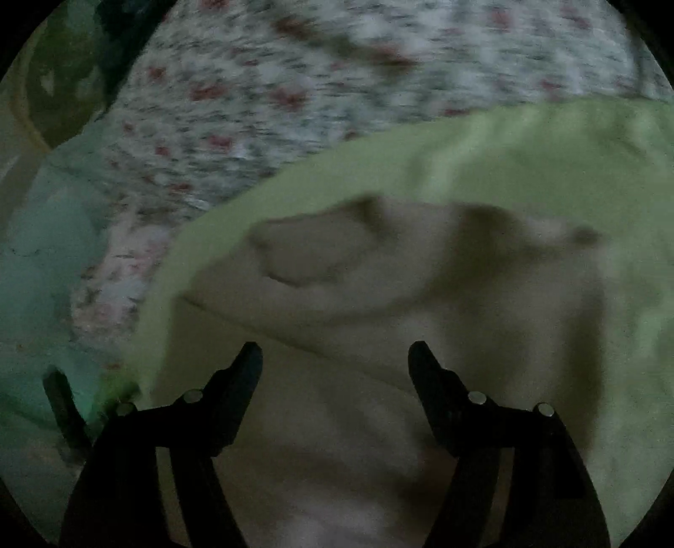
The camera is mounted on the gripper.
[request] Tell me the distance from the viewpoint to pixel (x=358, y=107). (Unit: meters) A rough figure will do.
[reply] 0.28
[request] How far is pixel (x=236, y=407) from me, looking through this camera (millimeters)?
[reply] 79
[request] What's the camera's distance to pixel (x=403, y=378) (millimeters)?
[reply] 153
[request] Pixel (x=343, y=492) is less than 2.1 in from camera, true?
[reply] No.
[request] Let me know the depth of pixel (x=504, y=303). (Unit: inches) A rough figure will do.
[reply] 5
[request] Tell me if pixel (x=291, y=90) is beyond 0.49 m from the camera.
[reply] No.
